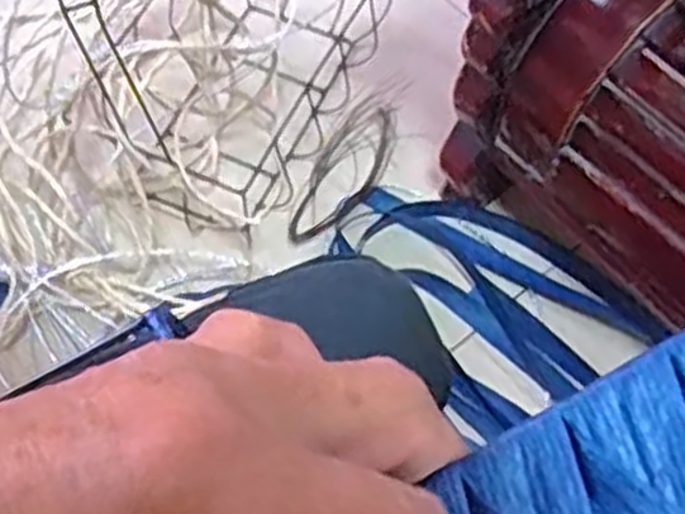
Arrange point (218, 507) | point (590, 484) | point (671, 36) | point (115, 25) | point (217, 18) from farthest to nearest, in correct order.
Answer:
1. point (217, 18)
2. point (115, 25)
3. point (671, 36)
4. point (590, 484)
5. point (218, 507)

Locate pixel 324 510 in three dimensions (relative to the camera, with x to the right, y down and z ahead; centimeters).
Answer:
(-0.3, 4.2, 15.4)

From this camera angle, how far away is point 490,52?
0.756 meters

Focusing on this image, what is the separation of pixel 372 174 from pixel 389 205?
0.052 meters

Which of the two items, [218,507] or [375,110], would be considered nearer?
[218,507]

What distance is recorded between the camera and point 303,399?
0.600ft

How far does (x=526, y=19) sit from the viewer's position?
740 millimetres

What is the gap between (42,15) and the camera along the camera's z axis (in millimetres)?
1089

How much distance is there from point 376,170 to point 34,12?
17.47 inches

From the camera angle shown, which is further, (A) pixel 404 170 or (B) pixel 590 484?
(A) pixel 404 170

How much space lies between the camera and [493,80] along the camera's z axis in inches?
31.28

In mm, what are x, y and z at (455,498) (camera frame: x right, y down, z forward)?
(24, 52, 203)

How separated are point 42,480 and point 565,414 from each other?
11.1 cm

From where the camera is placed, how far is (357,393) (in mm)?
187

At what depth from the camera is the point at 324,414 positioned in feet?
0.604

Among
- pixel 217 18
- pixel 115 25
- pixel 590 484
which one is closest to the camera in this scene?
pixel 590 484

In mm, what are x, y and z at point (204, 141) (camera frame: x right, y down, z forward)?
(-152, -127, 1027)

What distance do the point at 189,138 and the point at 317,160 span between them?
5.58 inches

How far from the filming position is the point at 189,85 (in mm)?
1092

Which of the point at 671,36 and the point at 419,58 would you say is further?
the point at 419,58

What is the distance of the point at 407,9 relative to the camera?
119.2cm

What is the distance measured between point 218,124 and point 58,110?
197 millimetres

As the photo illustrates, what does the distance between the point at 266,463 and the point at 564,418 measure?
3.11 inches
